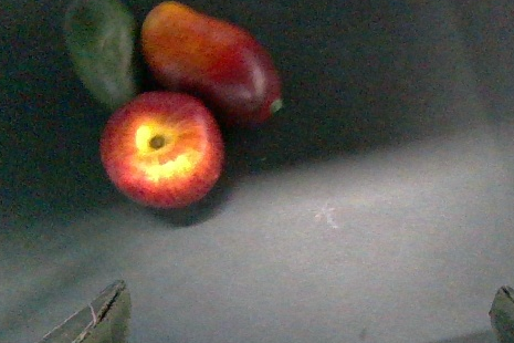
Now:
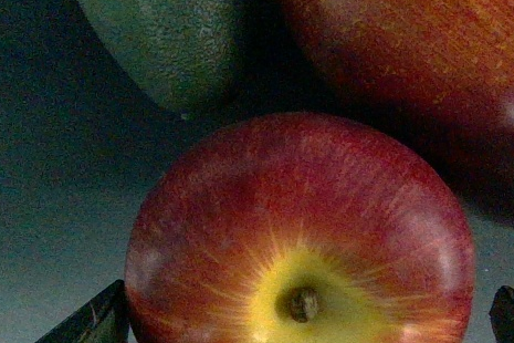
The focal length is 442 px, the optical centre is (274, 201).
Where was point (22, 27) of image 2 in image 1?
[56, 99]
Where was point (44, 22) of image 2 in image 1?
[65, 95]
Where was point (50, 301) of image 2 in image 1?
[73, 211]
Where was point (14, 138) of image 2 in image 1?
[54, 143]
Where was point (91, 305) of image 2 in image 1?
on the gripper
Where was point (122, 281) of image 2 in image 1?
on the gripper
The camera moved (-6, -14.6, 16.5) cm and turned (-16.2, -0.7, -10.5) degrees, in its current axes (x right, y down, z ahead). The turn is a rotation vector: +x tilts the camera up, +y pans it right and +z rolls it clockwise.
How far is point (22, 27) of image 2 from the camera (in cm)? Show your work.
Match in image 1: (56, 99)
Lens distortion: small
With the camera's turn undone = (56, 99) rotated by (16.2, 0.7, 10.5) degrees = (72, -89)
Shift in y = -89 - 27 = -116 px
Pixels from centre = -89 - 201 = -290 px
Depth = (focal length * move down - pixels from centre * move ahead) / shift = (442 * (-14.6) - (-290) * 16.5) / (-116) = (-6453.2 - (-4785)) / (-116) = -1668.2 / (-116) = 14.4 cm
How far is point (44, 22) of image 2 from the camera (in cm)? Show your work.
Match in image 1: (65, 95)
Lens distortion: small
With the camera's turn undone = (65, 95) rotated by (16.2, 0.7, 10.5) degrees = (82, -92)
Shift in y = -92 - 22 = -114 px
Pixels from centre = -92 - 201 = -293 px
Depth = (focal length * move down - pixels from centre * move ahead) / shift = (442 * (-14.6) - (-293) * 16.5) / (-114) = (-6453.2 - (-4834.5)) / (-114) = -1618.7 / (-114) = 14.2 cm
